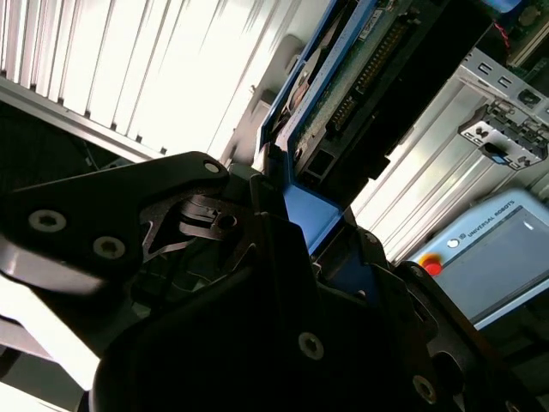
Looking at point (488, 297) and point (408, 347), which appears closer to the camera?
point (408, 347)

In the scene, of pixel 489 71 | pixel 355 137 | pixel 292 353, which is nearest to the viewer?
pixel 292 353

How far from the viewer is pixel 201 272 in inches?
68.80

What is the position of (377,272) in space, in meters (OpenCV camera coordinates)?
(0.032, 0.021, 0.103)

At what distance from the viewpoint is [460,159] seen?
503 millimetres

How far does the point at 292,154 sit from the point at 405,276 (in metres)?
0.069

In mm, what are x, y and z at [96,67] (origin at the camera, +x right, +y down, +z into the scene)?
(-243, -188, 462)

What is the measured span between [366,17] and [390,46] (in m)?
0.029

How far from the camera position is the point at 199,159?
109mm

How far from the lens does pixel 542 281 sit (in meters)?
0.585

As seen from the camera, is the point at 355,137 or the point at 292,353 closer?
the point at 292,353

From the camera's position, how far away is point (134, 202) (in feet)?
0.269

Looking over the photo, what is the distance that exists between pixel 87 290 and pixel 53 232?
1.3 cm

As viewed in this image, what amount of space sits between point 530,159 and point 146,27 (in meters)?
0.478

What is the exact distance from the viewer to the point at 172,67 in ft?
1.498

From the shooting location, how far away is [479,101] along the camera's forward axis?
0.458 metres

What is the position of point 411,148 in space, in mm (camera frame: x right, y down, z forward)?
(203, -83, 499)

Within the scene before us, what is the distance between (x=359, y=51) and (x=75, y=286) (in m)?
0.119

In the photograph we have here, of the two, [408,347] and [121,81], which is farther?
[121,81]

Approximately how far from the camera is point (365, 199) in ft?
1.799

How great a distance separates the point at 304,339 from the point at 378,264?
56 millimetres

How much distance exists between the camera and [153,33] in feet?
1.429

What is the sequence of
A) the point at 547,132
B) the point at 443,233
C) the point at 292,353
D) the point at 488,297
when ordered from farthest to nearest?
the point at 488,297, the point at 443,233, the point at 547,132, the point at 292,353
